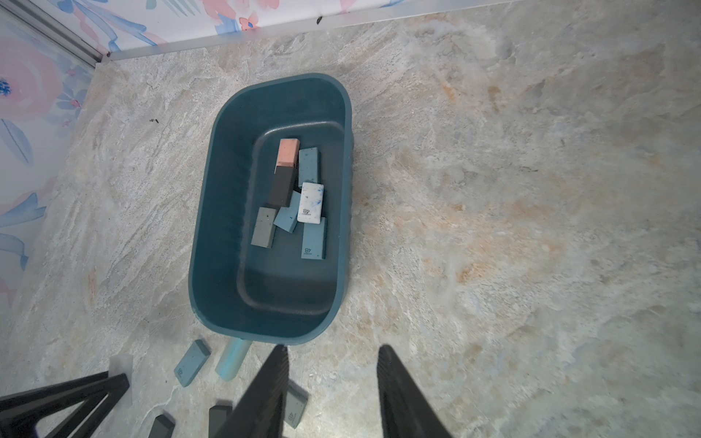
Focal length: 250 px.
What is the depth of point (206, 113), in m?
0.385
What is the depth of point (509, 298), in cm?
22.0
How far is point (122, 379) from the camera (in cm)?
23.7
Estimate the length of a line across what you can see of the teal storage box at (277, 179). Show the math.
Actual size ≈ 24.5 cm
Endpoints: (261, 341), (288, 77)
Size in pixels = √((288 - 261)² + (341 - 77)²) = 265 px
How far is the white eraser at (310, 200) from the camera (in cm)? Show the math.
Actual size ≈ 4.5 cm
Endpoints: (308, 222), (312, 183)
Size in pixels = √((312 - 308)² + (222 - 183)²) = 39 px
Depth = focal length × actual size / size in pixels = 250 × 4.5 / 39 = 28.8 cm
